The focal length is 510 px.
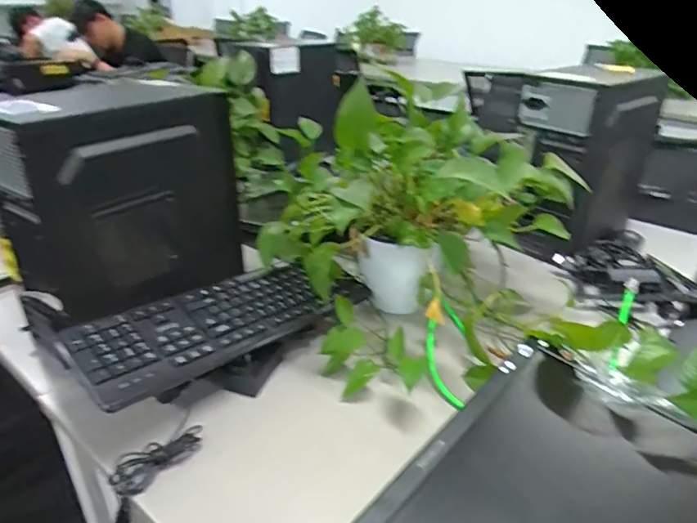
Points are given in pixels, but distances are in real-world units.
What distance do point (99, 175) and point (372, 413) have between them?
1.485 feet

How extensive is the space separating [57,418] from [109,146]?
348mm

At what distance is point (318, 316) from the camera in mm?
770

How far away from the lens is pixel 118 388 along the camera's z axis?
1.828 feet

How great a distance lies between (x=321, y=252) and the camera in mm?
685

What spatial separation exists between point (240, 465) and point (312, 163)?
408 millimetres

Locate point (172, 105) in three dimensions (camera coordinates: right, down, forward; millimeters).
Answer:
(-230, -205, 666)

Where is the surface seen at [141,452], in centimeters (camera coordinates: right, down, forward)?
(-23.0, 21.2, 56.4)

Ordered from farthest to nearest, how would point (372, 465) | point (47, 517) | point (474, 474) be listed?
1. point (47, 517)
2. point (372, 465)
3. point (474, 474)

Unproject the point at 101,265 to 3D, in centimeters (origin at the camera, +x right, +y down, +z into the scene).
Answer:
(-32.4, 0.5, 66.8)

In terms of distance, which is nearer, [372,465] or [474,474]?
[474,474]

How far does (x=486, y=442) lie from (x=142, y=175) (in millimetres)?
535

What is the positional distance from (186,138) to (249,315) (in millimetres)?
260

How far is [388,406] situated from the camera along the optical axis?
670mm

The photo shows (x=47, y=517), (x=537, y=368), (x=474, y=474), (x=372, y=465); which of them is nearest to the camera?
(x=474, y=474)

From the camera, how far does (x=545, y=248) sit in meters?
1.04

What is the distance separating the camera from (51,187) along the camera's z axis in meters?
0.58

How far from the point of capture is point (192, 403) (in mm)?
674

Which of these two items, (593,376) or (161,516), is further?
(593,376)

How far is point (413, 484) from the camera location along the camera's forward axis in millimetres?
506

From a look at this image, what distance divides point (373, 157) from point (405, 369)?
0.996 ft

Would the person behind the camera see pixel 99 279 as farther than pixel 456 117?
No

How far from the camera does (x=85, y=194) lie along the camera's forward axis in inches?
24.15
